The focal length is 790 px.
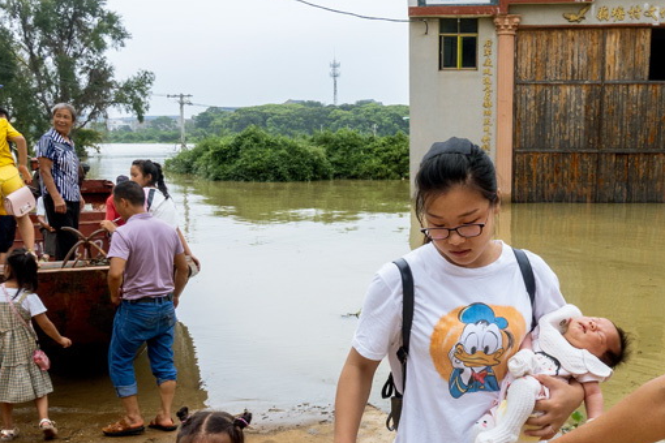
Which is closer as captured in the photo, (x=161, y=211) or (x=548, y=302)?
(x=548, y=302)

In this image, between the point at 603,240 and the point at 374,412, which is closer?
the point at 374,412

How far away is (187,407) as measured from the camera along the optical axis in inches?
227

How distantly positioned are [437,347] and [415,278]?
0.20 meters

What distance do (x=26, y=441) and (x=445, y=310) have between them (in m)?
4.01

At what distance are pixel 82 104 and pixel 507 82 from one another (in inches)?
1254

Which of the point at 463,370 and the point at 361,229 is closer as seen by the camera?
the point at 463,370

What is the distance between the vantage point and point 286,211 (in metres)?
19.8

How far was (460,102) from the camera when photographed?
59.2ft

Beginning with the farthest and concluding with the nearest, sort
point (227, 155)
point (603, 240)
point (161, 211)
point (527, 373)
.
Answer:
point (227, 155) → point (603, 240) → point (161, 211) → point (527, 373)

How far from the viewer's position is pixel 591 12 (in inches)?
681

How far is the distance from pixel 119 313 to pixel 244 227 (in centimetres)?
1147

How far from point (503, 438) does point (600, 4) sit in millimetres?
17182

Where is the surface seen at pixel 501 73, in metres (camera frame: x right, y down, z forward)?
(3.79, -3.31, 17.74)

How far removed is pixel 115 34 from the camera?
1768 inches

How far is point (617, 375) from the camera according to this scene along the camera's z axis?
6.03m

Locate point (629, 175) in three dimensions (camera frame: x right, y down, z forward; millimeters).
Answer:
(6841, -1087, 17812)

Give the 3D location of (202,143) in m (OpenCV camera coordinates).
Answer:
(-5.87, -3.51, 37.83)

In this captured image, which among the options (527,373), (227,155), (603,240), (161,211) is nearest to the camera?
(527,373)

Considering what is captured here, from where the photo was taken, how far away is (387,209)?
64.3 ft

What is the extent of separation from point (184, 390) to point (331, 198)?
1709 centimetres

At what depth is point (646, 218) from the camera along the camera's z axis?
611 inches

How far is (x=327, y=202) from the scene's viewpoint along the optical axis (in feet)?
72.4
